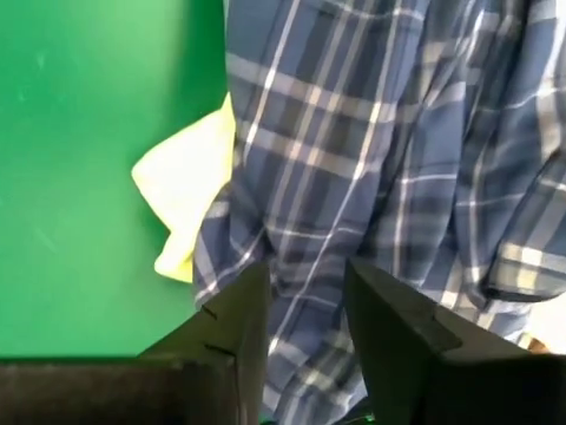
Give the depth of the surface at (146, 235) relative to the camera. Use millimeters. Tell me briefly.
173 mm or so.
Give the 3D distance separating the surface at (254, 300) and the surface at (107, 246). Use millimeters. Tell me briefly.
The distance is about 113 mm.
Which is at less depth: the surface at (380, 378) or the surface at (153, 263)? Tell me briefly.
The surface at (380, 378), by the look of it.
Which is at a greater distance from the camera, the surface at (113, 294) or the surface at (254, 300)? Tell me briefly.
That's the surface at (113, 294).
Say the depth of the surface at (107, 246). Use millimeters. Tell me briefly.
The depth is 165 mm.
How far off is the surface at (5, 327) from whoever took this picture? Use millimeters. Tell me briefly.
Roughly 157 mm from the viewpoint.
